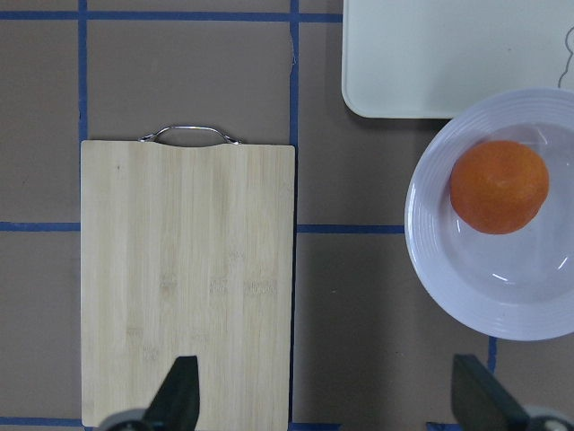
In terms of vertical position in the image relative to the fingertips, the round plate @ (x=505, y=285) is further up.
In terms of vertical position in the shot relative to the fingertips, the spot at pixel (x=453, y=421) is further down.
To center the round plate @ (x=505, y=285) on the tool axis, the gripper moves 236 mm to the right and 54 mm down.
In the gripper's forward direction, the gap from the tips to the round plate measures 312 mm.
